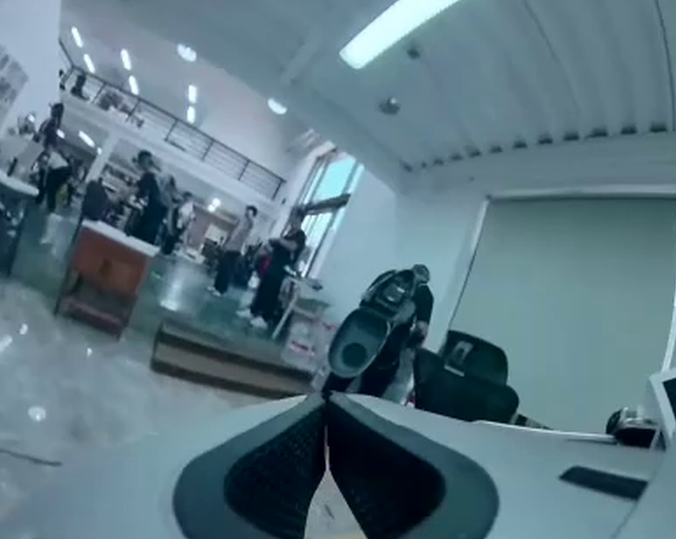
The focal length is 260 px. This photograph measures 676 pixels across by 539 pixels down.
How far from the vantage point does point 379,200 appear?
3.600 m

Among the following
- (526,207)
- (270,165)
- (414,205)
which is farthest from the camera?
(270,165)

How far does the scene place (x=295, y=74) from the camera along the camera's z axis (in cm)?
204.3

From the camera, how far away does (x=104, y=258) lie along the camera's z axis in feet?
5.034

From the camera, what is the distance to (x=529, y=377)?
170.8cm

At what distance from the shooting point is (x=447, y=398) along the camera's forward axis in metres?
1.028

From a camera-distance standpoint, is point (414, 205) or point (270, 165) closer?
point (414, 205)

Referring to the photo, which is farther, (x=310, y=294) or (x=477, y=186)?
(x=310, y=294)

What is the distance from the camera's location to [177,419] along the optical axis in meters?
1.257

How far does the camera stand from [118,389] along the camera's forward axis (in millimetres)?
1177

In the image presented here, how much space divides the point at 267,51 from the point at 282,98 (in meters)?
0.482

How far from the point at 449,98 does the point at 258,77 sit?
176.3cm

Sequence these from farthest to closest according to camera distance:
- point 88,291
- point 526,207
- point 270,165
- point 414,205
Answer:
point 270,165, point 414,205, point 526,207, point 88,291

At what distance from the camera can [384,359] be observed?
1684 millimetres

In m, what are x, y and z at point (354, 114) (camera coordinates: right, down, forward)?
(0.198, -1.651, 2.580)

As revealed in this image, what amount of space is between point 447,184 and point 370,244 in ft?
3.923

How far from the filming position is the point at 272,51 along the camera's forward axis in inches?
76.97

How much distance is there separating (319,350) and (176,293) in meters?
1.839

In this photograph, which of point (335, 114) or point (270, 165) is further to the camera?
point (270, 165)

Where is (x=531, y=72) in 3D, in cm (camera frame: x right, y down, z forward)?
(133.5, -131.0, 132.8)

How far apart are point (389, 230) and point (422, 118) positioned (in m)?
1.377

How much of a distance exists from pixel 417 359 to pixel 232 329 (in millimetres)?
2110

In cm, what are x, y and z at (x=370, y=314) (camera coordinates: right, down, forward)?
(20.4, 27.9, 164.1)
